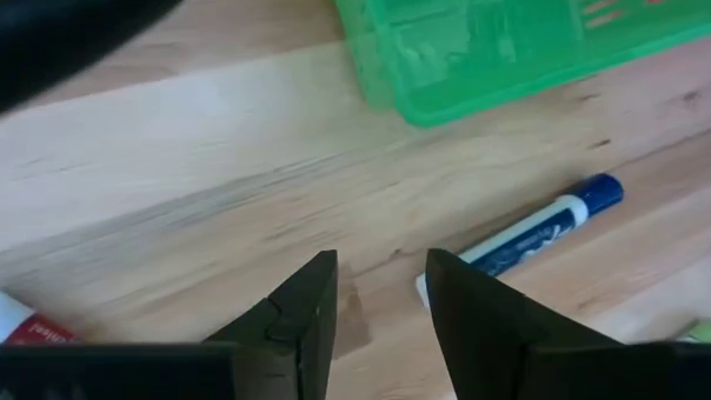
The depth at point x=231, y=212 is 0.15 meters.
The camera is separated from point x=612, y=244 by 0.22 meters.
The distance of point x=132, y=201 from point x=612, y=244 is about 0.24 meters.
